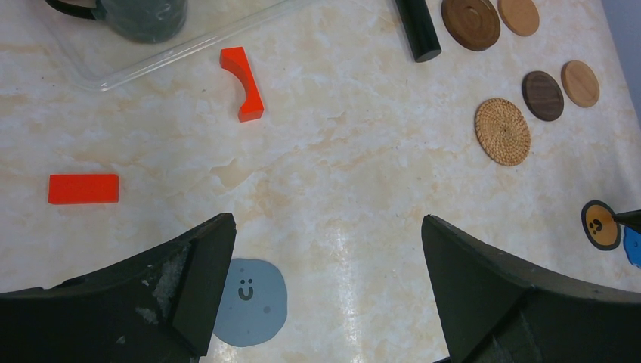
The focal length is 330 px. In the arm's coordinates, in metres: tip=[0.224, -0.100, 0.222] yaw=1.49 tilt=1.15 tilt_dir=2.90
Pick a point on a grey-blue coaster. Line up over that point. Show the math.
Grey-blue coaster: pixel (252, 310)
Going straight down, the gripper lands at: (258, 246)
Error right in the picture: about -0.002 m
Error up in the picture: about -0.062 m
Picture right, in the arm's axes = (cos(yaw), sin(yaw)) = (cos(1.49), sin(1.49)) = (0.081, 0.997)
Picture up, in the arm's axes = (-sin(yaw), cos(yaw)) = (-0.997, 0.081)
Move = error right * picture right + error up * picture up = -0.002 * (0.081, 0.997) + (-0.062) * (-0.997, 0.081) = (0.062, -0.007) m
Target = tip + move = (0.224, -0.100) + (0.062, -0.007) = (0.286, -0.107) m
Length of the move = sqrt(0.062^2 + (-0.007)^2) = 0.062 m
Lined up to begin with (within 0.02 m)? 0.062 >= 0.02, so no
